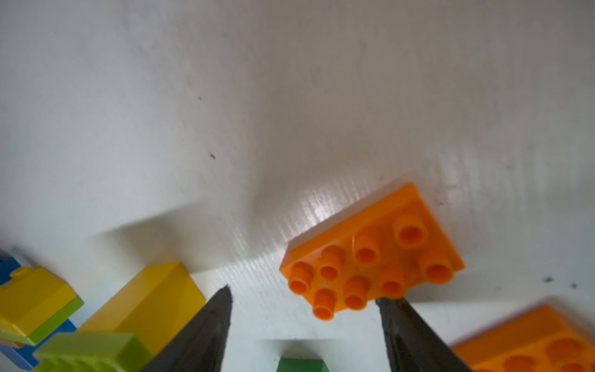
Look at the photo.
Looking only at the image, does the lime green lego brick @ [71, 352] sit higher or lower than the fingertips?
lower
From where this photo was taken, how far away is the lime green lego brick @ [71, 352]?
approximately 3.4 inches
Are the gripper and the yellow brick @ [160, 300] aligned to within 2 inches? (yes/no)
no
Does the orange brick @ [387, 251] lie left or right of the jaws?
right
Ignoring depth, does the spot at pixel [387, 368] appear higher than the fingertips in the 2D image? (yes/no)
no
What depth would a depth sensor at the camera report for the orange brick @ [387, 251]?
approximately 3.0 inches
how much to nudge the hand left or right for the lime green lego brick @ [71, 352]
left: 3.8 inches
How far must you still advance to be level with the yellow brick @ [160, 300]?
approximately 0.3 inches
